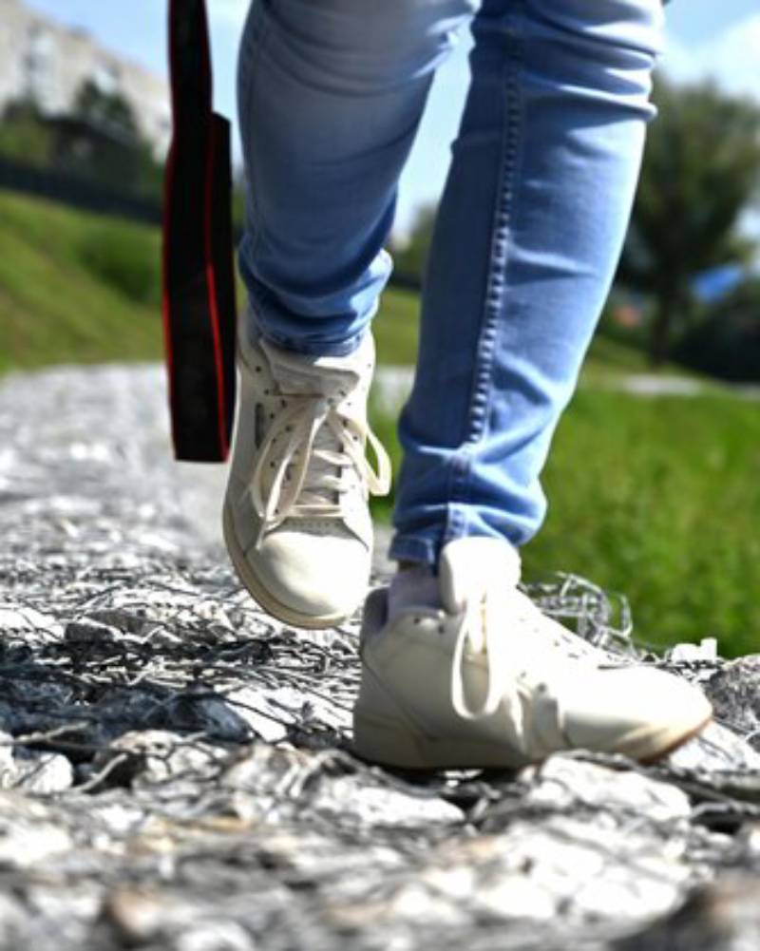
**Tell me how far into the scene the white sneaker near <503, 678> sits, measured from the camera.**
The camera's distance to the white sneaker near <503, 678> comes out to 1.93 m.

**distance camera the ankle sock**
Measured from the camera, the ankle sock is 1.98 m away.

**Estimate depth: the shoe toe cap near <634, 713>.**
The camera's distance to the shoe toe cap near <634, 713> comes out to 1.91 m.

